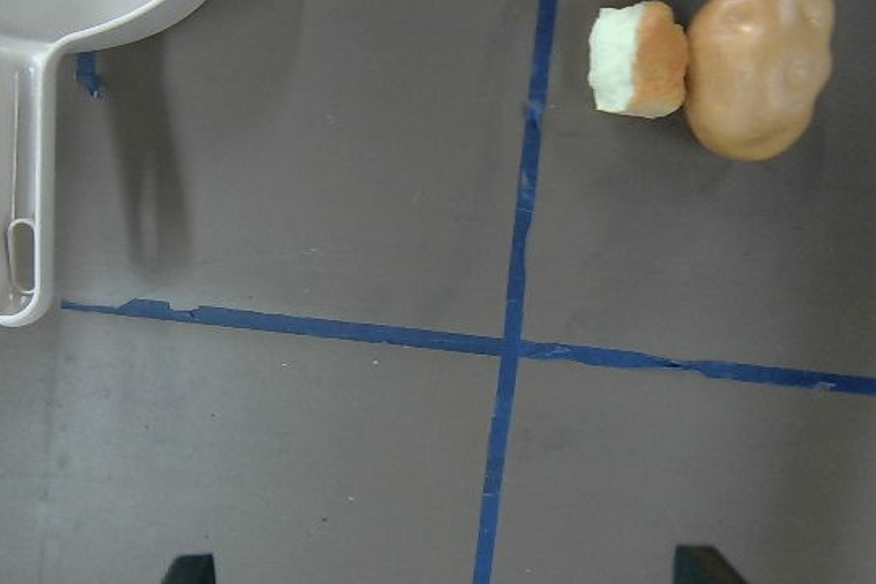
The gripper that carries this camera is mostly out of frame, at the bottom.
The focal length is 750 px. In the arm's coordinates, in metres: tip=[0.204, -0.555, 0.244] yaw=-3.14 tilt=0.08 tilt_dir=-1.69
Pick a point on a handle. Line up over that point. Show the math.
Handle: at (18, 109)
Spot straight below the gripper: (402, 382)
Error right in the image ≈ -0.172 m
Error up in the image ≈ 0.139 m
Image right, in the arm's axes = (cos(yaw), sin(yaw)) = (cos(-3.14), sin(-3.14)) = (-1.000, -0.002)
Image up, in the arm's axes = (-sin(yaw), cos(yaw)) = (0.002, -1.000)
Move = error right · image right + error up · image up = -0.172 · (-1.000, -0.002) + 0.139 · (0.002, -1.000) = (0.172, -0.139) m
Target = tip + move = (0.204, -0.555) + (0.172, -0.139) = (0.376, -0.694) m
Length of the move = √(0.172² + (-0.139)²) = 0.221 m
Lined up already (within 0.02 m)? 0.221 ≥ 0.02, so no
